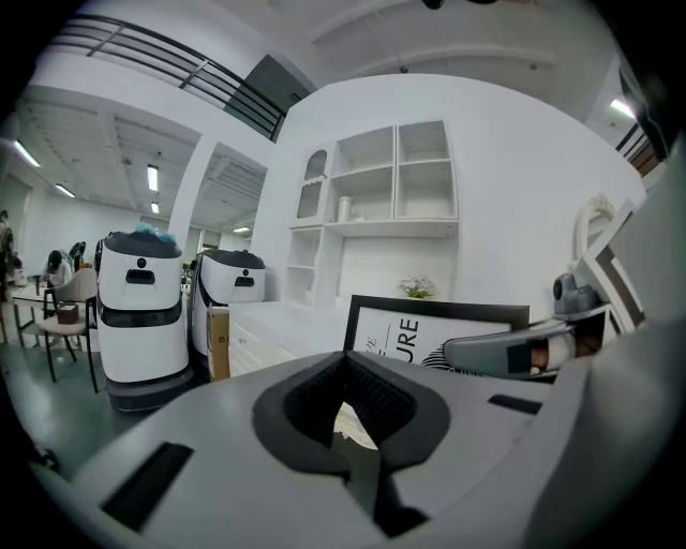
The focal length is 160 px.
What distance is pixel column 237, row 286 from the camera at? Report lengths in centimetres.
110.1cm

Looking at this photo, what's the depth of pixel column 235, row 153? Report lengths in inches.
60.8in

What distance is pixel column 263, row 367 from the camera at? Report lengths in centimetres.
56.4cm

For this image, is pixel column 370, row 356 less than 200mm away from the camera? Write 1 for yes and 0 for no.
1

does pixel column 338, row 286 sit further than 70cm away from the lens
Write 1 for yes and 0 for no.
1

